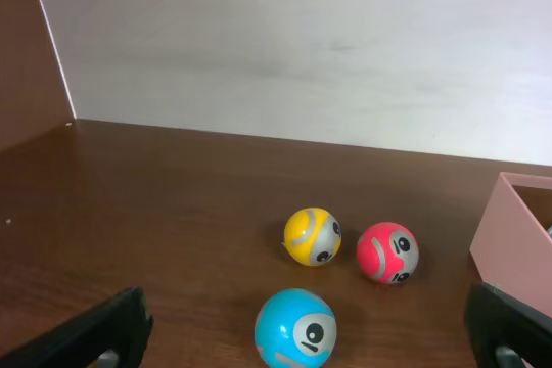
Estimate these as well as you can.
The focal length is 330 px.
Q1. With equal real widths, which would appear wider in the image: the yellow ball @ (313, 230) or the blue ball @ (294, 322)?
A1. the blue ball

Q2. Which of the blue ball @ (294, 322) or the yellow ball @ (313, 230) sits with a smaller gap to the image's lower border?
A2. the blue ball

